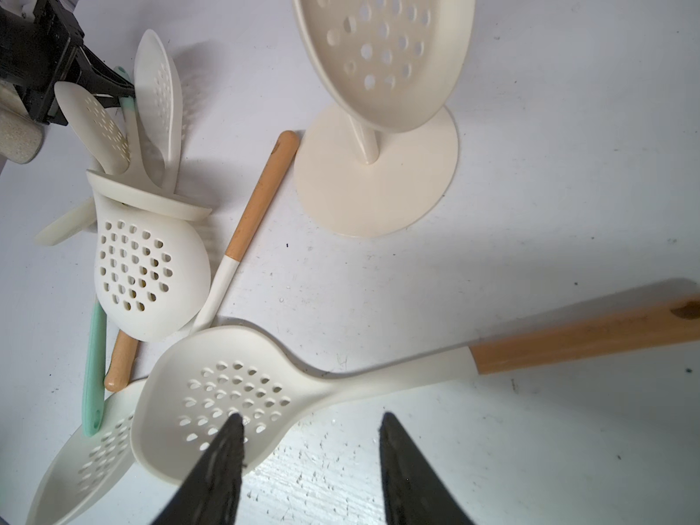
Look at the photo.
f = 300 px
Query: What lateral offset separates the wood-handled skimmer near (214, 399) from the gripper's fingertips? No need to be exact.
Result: Just about 0.07 meters left.
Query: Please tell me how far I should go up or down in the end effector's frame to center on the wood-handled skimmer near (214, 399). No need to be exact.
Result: You'd move 0.10 meters down.
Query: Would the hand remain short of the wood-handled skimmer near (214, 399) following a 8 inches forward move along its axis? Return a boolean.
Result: false
